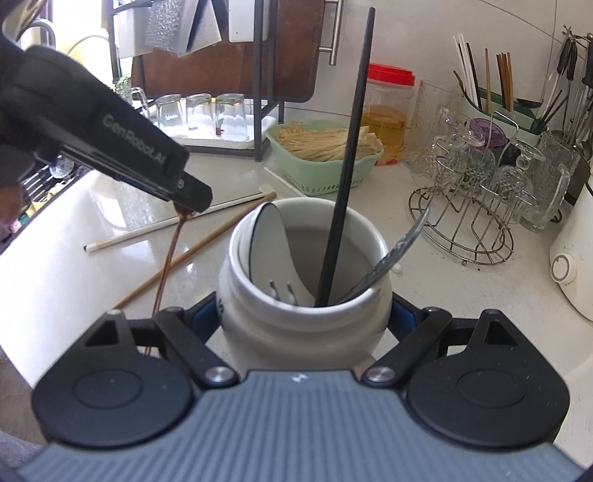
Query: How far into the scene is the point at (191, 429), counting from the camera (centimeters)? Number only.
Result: 3.7
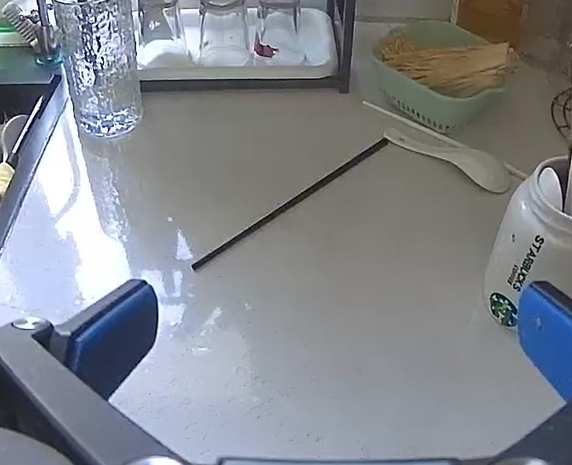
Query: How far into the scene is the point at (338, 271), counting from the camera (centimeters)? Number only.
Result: 50.6
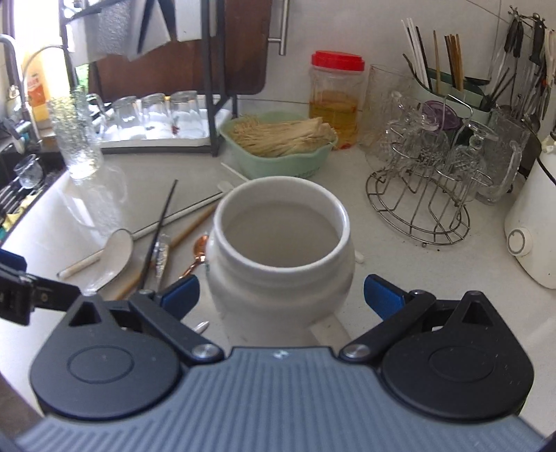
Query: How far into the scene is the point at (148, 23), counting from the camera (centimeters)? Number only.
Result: 26.9
